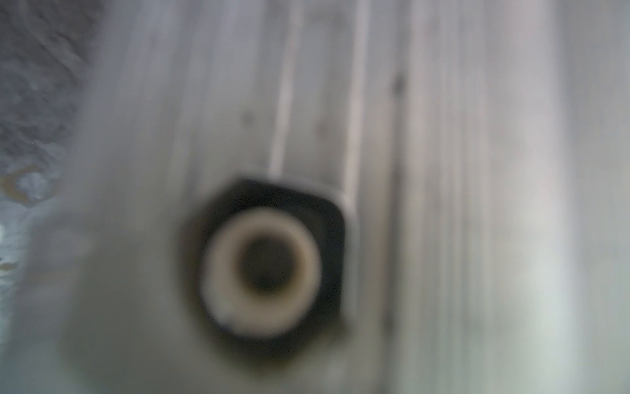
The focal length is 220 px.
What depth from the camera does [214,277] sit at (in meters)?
0.05

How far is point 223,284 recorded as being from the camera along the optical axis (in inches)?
2.09

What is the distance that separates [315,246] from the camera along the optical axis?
2.20 inches

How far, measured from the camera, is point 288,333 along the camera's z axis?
0.181 feet
